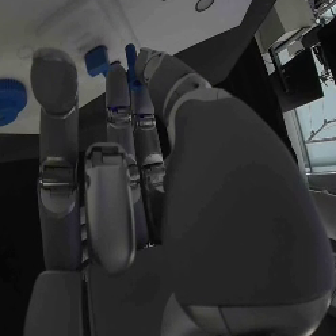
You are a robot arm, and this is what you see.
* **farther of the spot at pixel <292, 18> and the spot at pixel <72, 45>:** the spot at pixel <292, 18>
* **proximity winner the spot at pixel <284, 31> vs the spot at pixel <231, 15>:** the spot at pixel <231, 15>
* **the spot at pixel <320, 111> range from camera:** 263.4cm
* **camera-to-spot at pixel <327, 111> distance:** 247.6cm
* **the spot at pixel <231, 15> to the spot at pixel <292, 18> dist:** 133.5cm
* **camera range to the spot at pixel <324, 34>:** 71.4cm
